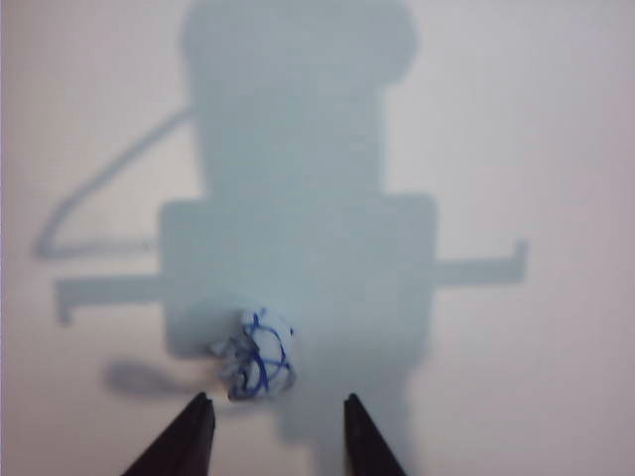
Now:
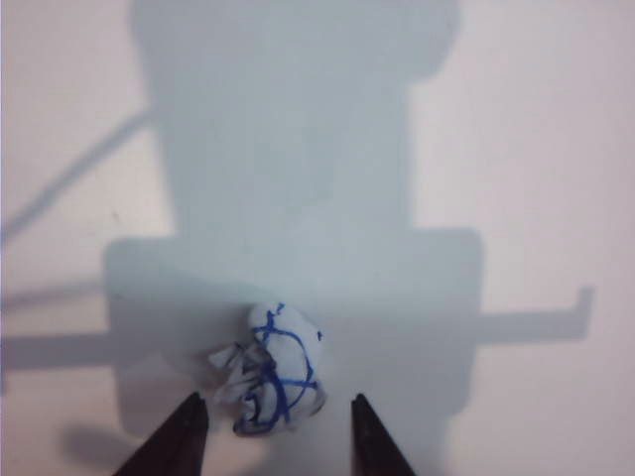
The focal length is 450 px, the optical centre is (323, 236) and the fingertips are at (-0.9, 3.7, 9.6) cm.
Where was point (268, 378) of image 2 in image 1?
[254, 358]
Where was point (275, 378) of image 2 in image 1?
[258, 358]
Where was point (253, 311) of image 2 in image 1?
[244, 314]
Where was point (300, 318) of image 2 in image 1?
[277, 319]
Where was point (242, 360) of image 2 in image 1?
[235, 349]
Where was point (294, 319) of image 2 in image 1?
[273, 319]
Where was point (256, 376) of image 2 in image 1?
[245, 358]
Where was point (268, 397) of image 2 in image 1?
[253, 370]
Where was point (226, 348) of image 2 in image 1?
[223, 341]
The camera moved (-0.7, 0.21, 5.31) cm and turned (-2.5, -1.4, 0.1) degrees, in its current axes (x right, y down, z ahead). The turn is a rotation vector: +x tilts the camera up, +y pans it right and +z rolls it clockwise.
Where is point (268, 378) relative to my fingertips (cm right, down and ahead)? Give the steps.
In image 1: (254, 358)
Lens distortion: small
Without the rotation = (254, 358) rotated by (2.5, 1.4, -0.1) degrees = (266, 337)
Disparity in y = 337 - 378 = -41 px
Pixels from centre = 337 - 236 = 101 px
Depth = (focal length * move down - pixels from centre * move ahead) / disparity = (450 * 0.21 - 101 * 5.31) / (-41) = (94.5 - 536.31) / (-41) = -441.81 / (-41) = 10.8 cm
Right of the camera = (x - centre x) * depth / focal length = (268 - 323) * 10.8 / 450 = -1.3 cm
Down from the camera = (y - centre y) * depth / focal length = (378 - 236) * 10.8 / 450 = 3.4 cm
Offset = (right, down, depth) - fingertips = (-1.3, 3.4, 10.8) - (-0.9, 3.7, 9.6) = (-0.4, -0.3, 1.2) cm
Would closing now pinch that exact spot? maybe
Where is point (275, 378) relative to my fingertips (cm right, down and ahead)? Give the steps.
In image 1: (258, 358)
Lens distortion: small
Without the rotation = (258, 358) rotated by (2.5, 1.4, -0.1) degrees = (270, 337)
Disparity in y = 337 - 378 = -41 px
Pixels from centre = 337 - 236 = 101 px
Depth = (focal length * move down - pixels from centre * move ahead) / disparity = (450 * 0.21 - 101 * 5.31) / (-41) = (94.5 - 536.31) / (-41) = -441.81 / (-41) = 10.8 cm
Right of the camera = (x - centre x) * depth / focal length = (275 - 323) * 10.8 / 450 = -1.2 cm
Down from the camera = (y - centre y) * depth / focal length = (378 - 236) * 10.8 / 450 = 3.4 cm
Offset = (right, down, depth) - fingertips = (-1.2, 3.4, 10.8) - (-0.9, 3.7, 9.6) = (-0.3, -0.3, 1.2) cm
Would closing now pinch that exact spot? maybe
